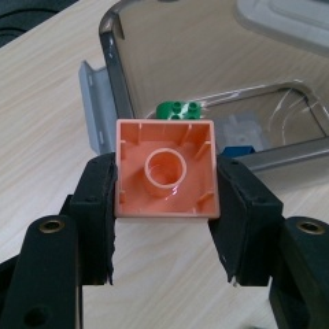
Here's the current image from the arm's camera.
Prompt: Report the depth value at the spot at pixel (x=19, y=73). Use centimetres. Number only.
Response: 37.1

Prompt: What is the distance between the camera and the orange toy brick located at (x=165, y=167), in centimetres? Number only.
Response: 11.3

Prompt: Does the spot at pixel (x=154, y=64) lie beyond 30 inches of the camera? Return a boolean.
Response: false

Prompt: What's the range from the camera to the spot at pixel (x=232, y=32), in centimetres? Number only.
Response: 37.8

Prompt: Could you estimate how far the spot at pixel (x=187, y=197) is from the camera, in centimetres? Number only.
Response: 10.5

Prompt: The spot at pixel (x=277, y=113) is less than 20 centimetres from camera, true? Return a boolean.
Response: false

